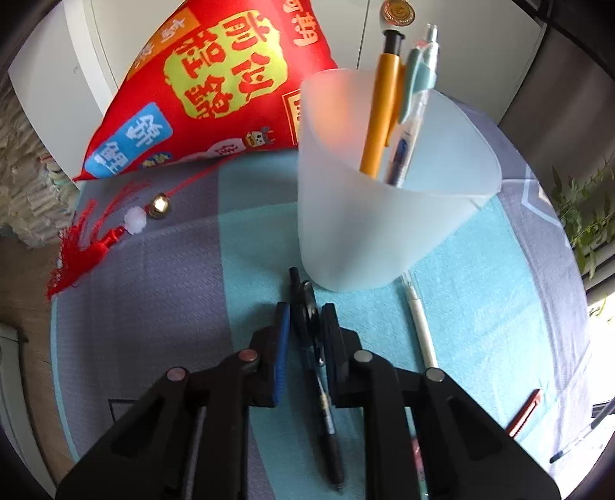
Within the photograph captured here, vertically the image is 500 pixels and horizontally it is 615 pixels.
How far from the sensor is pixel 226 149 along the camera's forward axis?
14.0cm

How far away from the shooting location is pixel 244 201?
0.510 ft

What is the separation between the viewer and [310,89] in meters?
0.07

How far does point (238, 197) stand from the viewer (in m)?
0.16

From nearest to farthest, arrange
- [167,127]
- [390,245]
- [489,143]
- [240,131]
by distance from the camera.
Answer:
[390,245], [167,127], [240,131], [489,143]

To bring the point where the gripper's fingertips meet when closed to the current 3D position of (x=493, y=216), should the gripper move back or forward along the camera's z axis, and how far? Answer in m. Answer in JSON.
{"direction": "forward", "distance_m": 0.036}

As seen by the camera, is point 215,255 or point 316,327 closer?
point 316,327

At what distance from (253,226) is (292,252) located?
0.03 meters

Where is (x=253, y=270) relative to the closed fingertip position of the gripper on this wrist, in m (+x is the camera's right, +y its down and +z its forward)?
(-0.032, -0.023, 0.005)

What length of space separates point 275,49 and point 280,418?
0.20 metres

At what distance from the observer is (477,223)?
16.1 cm

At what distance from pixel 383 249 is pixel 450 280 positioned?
3.73 inches

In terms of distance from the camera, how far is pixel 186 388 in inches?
2.38

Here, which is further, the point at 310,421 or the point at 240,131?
the point at 240,131

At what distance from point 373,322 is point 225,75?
156 mm

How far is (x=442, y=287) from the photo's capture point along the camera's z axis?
0.14 m

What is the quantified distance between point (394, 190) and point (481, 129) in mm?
336

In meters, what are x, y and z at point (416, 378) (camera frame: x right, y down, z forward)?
(0.038, 0.045, 0.069)

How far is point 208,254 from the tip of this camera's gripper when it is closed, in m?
0.07

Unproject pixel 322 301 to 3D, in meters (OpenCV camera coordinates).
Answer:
(0.008, 0.028, 0.131)

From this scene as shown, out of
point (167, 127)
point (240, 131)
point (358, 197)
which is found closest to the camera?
point (358, 197)

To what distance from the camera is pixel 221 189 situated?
15.9 cm

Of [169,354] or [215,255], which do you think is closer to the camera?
[169,354]

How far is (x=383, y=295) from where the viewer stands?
0.441ft

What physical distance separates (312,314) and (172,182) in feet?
0.48

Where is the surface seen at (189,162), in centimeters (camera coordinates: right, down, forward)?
(-10.1, -7.4, 17.0)

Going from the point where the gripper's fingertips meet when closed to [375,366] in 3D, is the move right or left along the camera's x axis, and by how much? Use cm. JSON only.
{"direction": "right", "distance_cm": 2.3}
